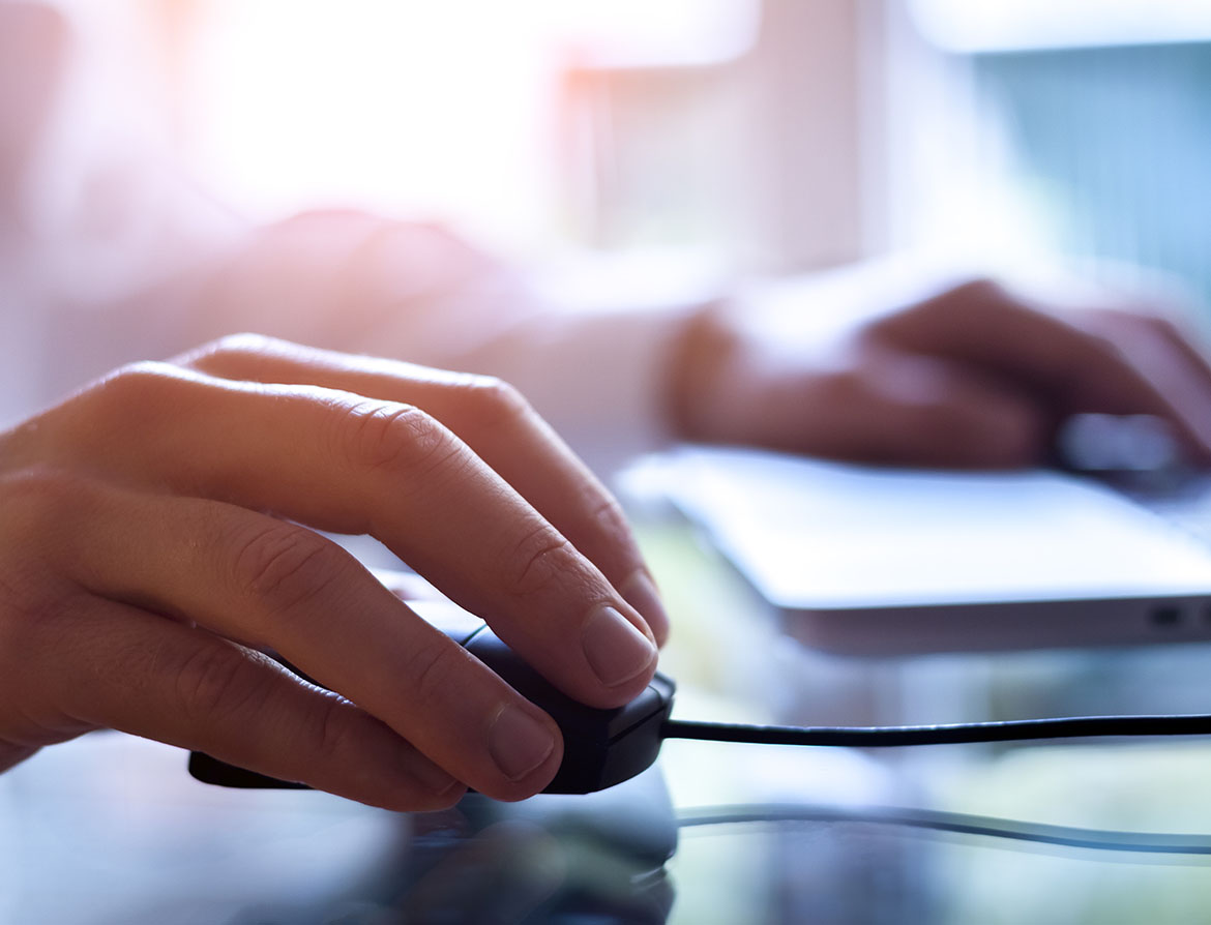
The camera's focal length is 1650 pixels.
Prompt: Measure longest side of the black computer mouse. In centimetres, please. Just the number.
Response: 10.3

